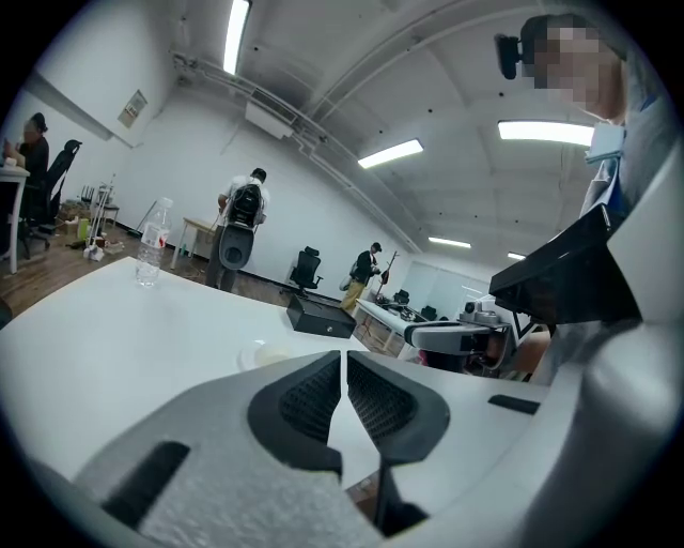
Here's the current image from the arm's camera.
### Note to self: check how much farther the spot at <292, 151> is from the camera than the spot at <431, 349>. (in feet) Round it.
9 feet

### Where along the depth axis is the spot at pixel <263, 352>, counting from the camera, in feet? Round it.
1 foot

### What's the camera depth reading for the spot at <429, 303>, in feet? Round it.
15 feet

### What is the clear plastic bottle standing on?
The table in front of you

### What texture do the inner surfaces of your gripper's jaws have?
A fine, bumpy grid texture

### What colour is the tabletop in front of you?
The tabletop is white.

